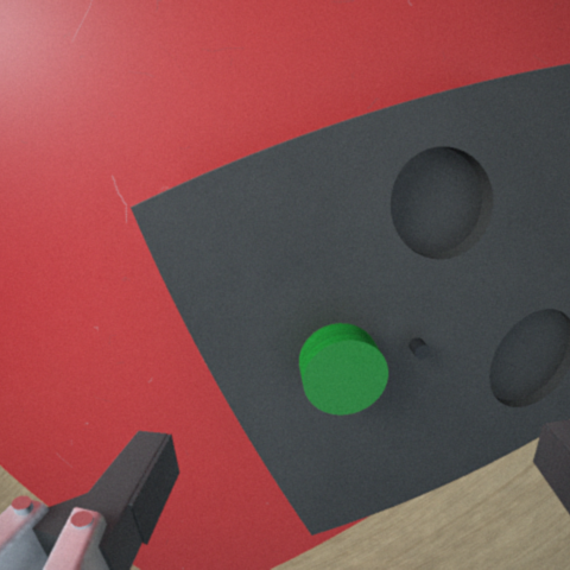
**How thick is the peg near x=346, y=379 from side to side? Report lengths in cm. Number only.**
2.9

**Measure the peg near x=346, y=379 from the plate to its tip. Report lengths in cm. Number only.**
1.4

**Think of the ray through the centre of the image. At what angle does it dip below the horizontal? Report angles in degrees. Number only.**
72

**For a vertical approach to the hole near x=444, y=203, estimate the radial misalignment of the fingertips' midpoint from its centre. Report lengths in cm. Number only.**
6.9

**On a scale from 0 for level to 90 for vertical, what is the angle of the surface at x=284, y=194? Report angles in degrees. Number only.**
0

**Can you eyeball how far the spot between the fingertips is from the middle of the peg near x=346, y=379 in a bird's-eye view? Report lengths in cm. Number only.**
0.5

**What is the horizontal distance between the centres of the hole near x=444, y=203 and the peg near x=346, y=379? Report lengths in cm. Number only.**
6.8

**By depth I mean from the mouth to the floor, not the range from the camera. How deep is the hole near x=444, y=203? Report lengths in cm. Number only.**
0.9

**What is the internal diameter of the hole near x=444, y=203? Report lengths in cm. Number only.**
4.0

